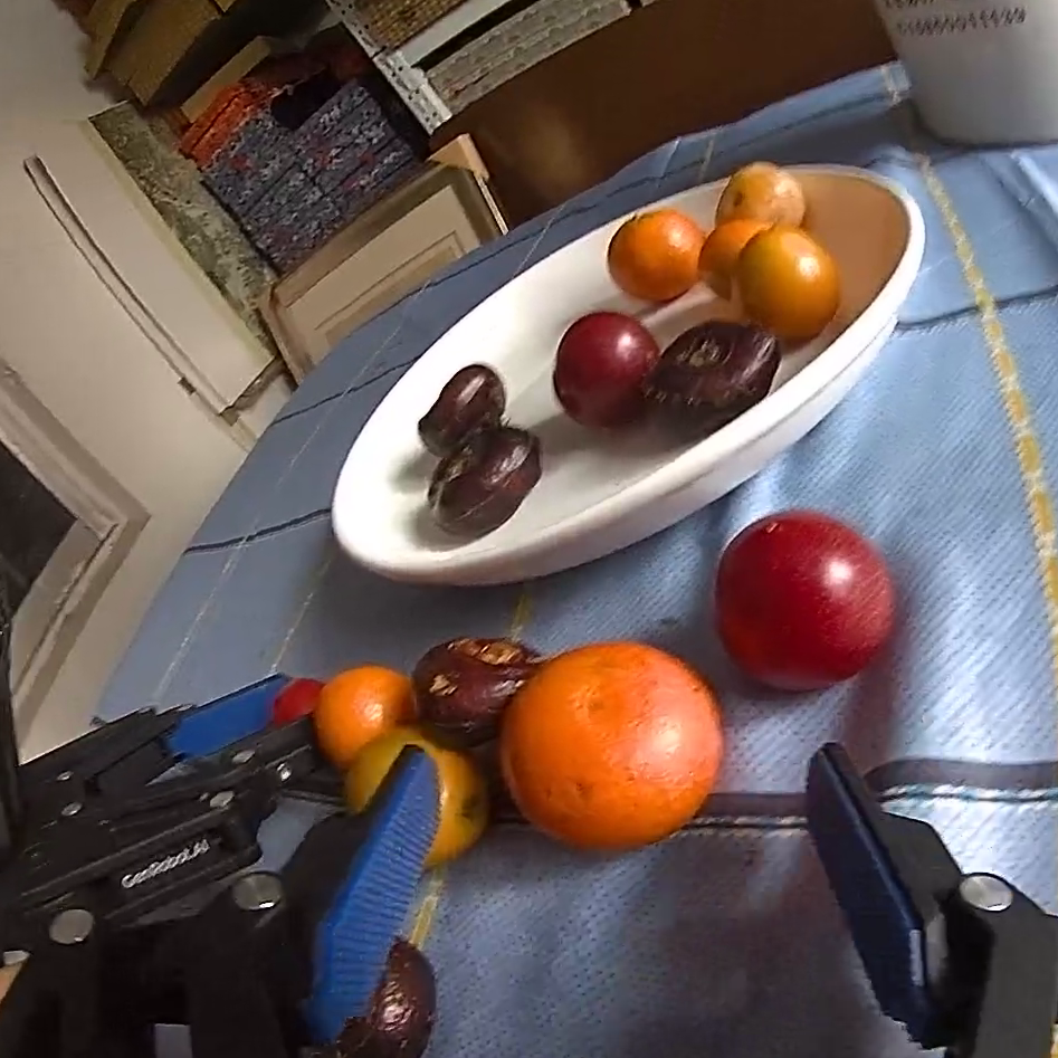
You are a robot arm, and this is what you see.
If the photo is rotated 180 degrees, on which side of the red fruit seen at (803, 592) does the large orange seen at (611, 739) appear, right or left?
(1) left (2) right
=> 2
If the arm is centered on the large orange seen at (611, 739) and needs to be centered on the red fruit seen at (803, 592), does it move left or right in the camera view?
(1) right (2) left
=> 1
